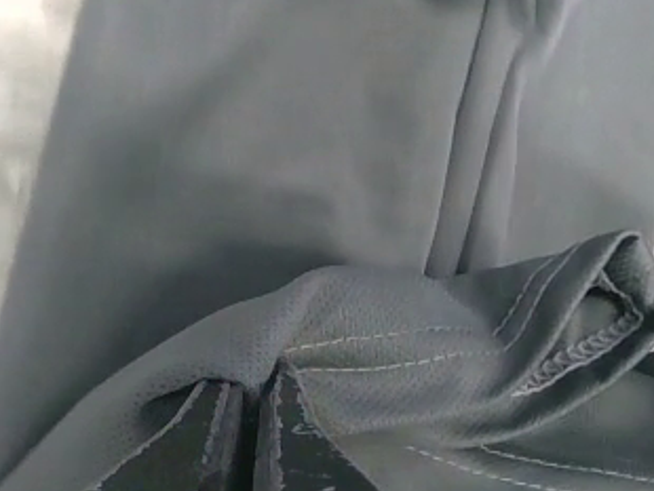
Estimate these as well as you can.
Prompt: Depth check: which is nearer the camera, the spot at (152,479) or the spot at (640,11)?
Response: The spot at (152,479) sits closer.

Prompt: Which sits further from the lens, the spot at (532,222) or the spot at (165,325)?
Response: The spot at (532,222) is deeper.

Prompt: The spot at (640,11) from the spot at (532,222), distance in m?
Response: That's roughly 0.077 meters.

Prompt: closer one? the spot at (93,401) / the spot at (583,154)
Response: That's the spot at (93,401).

Prompt: Depth of the spot at (355,361) from the viewer in m?
Response: Around 0.169 meters.

Prompt: What's the spatial distance between the spot at (583,154) and the spot at (355,361) in m?
Response: That's roughly 0.141 meters.

Prompt: What distance is there between the spot at (93,401) and the spot at (152,479) in m?
Response: 0.102 meters

